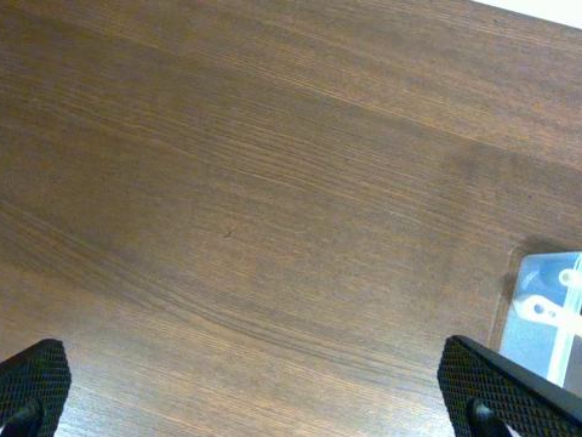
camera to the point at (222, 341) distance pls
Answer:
40.8 centimeters
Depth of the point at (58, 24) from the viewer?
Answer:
42.4 centimeters
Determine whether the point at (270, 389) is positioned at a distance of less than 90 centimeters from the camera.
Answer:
Yes
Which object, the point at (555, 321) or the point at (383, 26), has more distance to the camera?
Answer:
The point at (383, 26)
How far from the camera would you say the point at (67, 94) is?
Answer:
41.8 centimeters
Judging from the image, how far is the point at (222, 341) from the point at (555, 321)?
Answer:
30.0 centimeters
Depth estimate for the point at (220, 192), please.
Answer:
41.8 centimeters
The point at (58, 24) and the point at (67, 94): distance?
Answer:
8.2 centimeters
